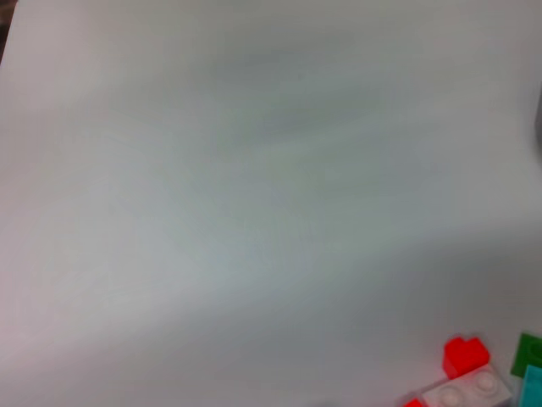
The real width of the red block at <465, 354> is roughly 0.7 inches.
